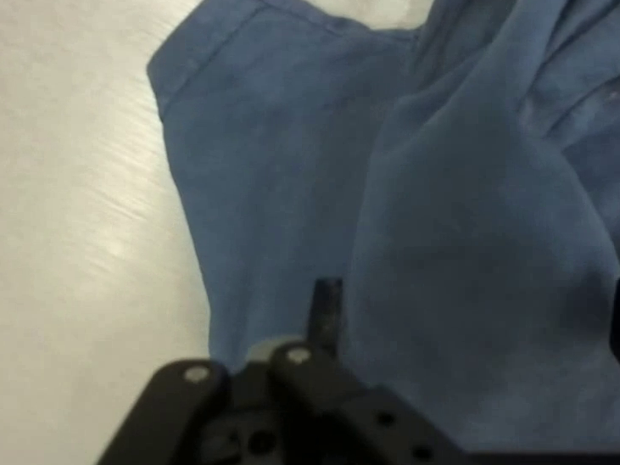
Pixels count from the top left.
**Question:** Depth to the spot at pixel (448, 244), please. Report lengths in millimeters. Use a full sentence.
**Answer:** From the viewpoint of this photo, the spot at pixel (448, 244) is 160 mm away.

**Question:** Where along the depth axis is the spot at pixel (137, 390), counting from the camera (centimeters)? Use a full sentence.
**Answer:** Seen from the camera, the spot at pixel (137, 390) lies at a depth of 28.9 cm.

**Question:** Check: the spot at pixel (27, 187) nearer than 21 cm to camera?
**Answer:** No.

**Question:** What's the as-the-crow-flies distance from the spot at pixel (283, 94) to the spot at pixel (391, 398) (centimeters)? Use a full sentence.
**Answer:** The distance of the spot at pixel (283, 94) from the spot at pixel (391, 398) is about 14.2 cm.

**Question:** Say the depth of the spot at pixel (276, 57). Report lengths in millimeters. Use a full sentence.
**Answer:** The spot at pixel (276, 57) is at a depth of 215 mm.

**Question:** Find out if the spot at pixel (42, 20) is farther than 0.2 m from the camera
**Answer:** Yes.

